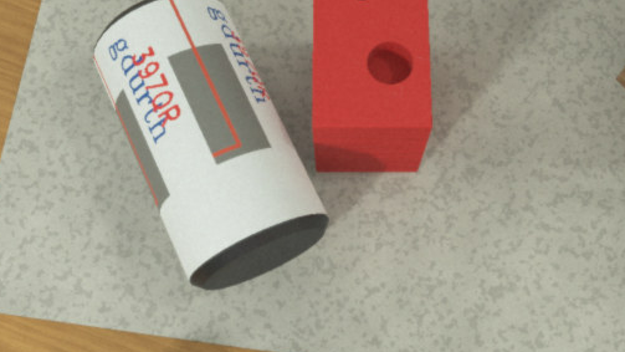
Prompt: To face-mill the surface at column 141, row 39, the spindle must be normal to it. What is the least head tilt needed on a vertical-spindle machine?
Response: 15°

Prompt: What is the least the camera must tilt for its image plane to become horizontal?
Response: 16°

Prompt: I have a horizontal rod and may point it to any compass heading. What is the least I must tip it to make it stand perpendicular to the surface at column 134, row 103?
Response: 47°

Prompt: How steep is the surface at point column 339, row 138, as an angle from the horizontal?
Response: 90°

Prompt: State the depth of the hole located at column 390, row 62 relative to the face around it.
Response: 1.2 centimetres

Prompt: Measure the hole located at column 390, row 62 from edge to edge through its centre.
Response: 2.0 centimetres

